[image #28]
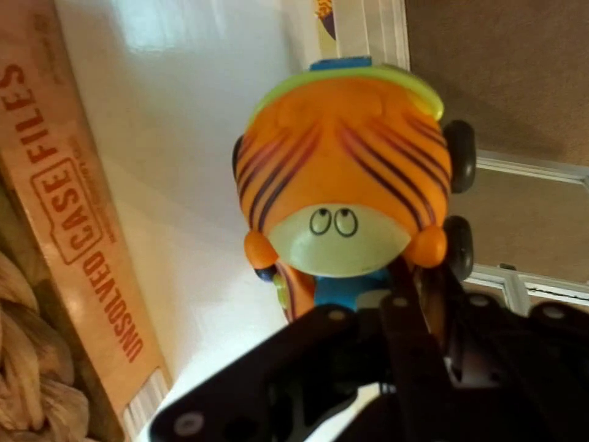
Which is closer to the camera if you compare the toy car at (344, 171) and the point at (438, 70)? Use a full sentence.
From the camera's viewpoint, the closer of the toy car at (344, 171) and the point at (438, 70) is the toy car at (344, 171).
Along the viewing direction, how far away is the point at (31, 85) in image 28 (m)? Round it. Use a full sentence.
The scene depth at the point at (31, 85) in image 28 is 0.21 metres.
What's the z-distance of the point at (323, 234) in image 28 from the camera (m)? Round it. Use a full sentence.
The camera's distance to the point at (323, 234) in image 28 comes out to 0.14 metres.
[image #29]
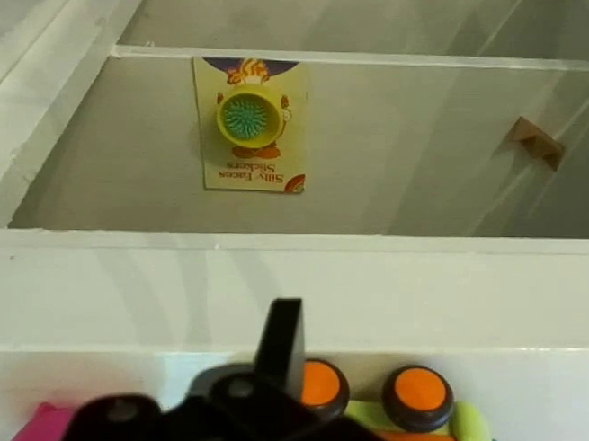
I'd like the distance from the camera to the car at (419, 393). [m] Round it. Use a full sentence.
Along the camera's viewing axis, the car at (419, 393) is 0.26 metres out.
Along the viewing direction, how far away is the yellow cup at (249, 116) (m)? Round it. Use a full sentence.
Looking through the camera, the yellow cup at (249, 116) is about 0.61 metres away.
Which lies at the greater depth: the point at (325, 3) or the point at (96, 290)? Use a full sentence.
Of the point at (325, 3) and the point at (96, 290), the one farther from the camera is the point at (325, 3).
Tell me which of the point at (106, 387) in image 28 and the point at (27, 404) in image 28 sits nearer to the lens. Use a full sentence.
Of the two, the point at (106, 387) in image 28 and the point at (27, 404) in image 28, the one nearest the camera is the point at (27, 404) in image 28.
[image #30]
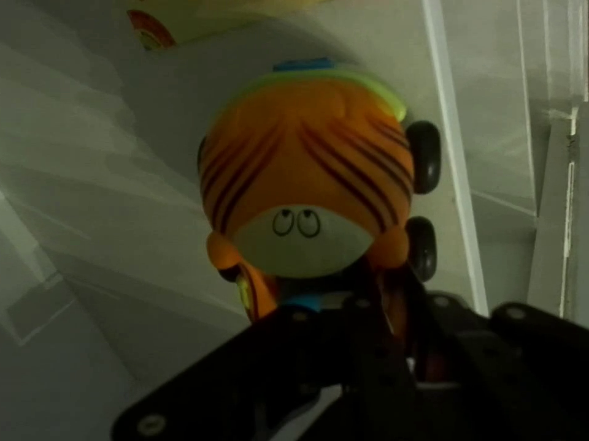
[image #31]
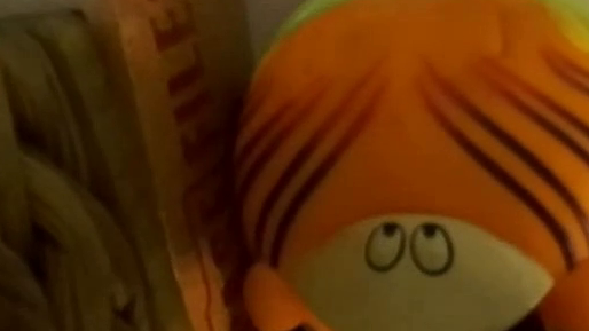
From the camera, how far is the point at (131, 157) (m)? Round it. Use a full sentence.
The camera is separated from the point at (131, 157) by 0.16 metres.
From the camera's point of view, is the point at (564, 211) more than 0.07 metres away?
Yes.
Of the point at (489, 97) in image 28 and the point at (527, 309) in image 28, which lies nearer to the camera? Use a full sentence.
Of the point at (489, 97) in image 28 and the point at (527, 309) in image 28, nearest the camera position is the point at (527, 309) in image 28.
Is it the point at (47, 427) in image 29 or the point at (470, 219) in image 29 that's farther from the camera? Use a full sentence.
Between the point at (47, 427) in image 29 and the point at (470, 219) in image 29, the more distant from the lens is the point at (470, 219) in image 29.
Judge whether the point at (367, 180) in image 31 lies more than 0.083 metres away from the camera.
Yes.
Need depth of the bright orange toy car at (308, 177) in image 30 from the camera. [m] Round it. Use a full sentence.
The camera sees the bright orange toy car at (308, 177) in image 30 at a depth of 0.14 metres.
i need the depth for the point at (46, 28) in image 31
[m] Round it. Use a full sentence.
The depth of the point at (46, 28) in image 31 is 0.15 metres.
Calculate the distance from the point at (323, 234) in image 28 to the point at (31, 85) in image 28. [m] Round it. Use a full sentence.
Going straight from the point at (323, 234) in image 28 to the point at (31, 85) in image 28 covers 0.16 metres.
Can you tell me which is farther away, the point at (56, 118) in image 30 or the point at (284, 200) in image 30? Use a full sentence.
Of the point at (56, 118) in image 30 and the point at (284, 200) in image 30, the camera is farther from the point at (56, 118) in image 30.
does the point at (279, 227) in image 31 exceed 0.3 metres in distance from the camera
No.
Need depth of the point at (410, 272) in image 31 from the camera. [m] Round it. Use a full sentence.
Seen from the camera, the point at (410, 272) in image 31 lies at a depth of 0.14 metres.
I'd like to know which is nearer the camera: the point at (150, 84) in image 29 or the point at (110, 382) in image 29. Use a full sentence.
Measured from the camera, the closer of the point at (150, 84) in image 29 and the point at (110, 382) in image 29 is the point at (110, 382) in image 29.
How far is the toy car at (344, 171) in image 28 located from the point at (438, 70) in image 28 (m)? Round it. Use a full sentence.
The direct distance between the toy car at (344, 171) in image 28 and the point at (438, 70) in image 28 works out to 1.13 metres.
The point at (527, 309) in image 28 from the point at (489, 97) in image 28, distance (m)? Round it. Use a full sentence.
The vector from the point at (527, 309) in image 28 to the point at (489, 97) in image 28 has a length of 0.76 metres.
